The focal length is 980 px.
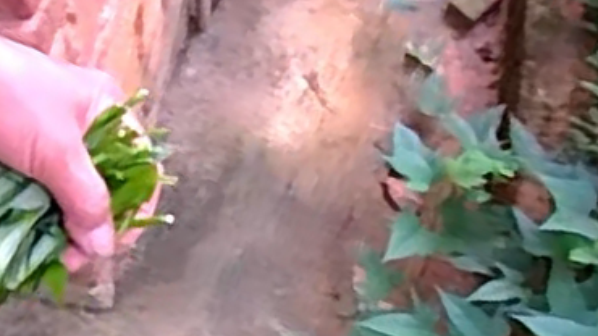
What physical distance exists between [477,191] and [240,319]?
355mm

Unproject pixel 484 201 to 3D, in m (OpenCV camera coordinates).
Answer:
(0.226, 0.041, 1.231)

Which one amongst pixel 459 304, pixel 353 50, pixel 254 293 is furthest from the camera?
pixel 353 50

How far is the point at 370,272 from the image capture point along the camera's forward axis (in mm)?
1293

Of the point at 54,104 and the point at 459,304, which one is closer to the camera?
the point at 54,104

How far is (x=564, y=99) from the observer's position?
1.38 m

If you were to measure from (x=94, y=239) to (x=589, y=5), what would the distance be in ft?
3.73

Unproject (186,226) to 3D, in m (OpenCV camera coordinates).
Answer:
(-0.158, 0.083, 1.370)

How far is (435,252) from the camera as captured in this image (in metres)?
1.23

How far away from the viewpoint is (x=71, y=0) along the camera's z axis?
0.75 meters

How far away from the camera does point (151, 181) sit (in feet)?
1.50

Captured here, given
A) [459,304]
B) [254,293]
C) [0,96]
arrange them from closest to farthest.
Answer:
[0,96]
[459,304]
[254,293]

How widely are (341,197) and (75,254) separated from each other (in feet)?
3.04

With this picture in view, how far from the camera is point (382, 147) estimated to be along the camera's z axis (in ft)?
4.73

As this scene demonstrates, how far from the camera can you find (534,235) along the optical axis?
1.20 metres

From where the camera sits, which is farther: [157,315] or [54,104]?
[157,315]

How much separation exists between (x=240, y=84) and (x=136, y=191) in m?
1.01

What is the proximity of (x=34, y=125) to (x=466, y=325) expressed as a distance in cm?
84.1

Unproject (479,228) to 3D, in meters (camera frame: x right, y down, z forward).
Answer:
(0.220, 0.075, 1.231)

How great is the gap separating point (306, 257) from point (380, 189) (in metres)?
0.15

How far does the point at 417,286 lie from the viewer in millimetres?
1272

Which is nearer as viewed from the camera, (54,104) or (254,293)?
(54,104)

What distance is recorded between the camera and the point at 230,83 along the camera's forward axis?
4.779 ft
